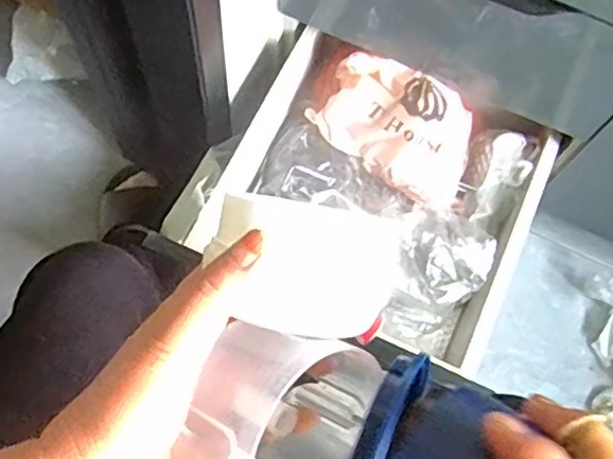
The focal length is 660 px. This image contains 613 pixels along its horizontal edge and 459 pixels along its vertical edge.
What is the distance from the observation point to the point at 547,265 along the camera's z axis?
1.08m

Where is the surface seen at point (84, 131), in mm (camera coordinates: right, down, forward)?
(-369, -162, 1092)

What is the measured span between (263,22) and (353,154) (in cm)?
21.6

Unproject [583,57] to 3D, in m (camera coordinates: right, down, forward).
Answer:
(0.396, -0.246, 0.943)

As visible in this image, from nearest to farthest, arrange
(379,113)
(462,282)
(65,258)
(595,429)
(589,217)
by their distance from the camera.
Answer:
(595,429), (65,258), (462,282), (379,113), (589,217)

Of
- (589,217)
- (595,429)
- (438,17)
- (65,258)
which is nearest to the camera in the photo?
(595,429)

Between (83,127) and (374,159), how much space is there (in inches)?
19.92

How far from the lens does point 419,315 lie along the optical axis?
0.81 metres

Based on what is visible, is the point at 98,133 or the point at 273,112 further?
the point at 98,133

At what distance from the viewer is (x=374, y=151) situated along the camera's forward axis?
910 millimetres

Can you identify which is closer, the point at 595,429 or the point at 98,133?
the point at 595,429

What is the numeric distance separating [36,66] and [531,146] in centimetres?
77.4

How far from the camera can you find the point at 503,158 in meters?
0.90

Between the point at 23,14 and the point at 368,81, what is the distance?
571mm

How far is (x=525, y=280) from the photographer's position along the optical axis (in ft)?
3.54

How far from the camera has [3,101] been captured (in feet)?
3.67

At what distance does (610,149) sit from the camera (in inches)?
44.00

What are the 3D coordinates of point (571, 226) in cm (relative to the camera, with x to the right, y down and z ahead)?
(45.6, -0.5, 113.6)

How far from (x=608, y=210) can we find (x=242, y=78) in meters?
0.67

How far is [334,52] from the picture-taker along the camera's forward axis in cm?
98.2

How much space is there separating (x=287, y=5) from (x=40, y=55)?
1.332ft

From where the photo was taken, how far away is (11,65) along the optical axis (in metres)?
1.08

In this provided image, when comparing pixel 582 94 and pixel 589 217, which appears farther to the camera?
pixel 589 217
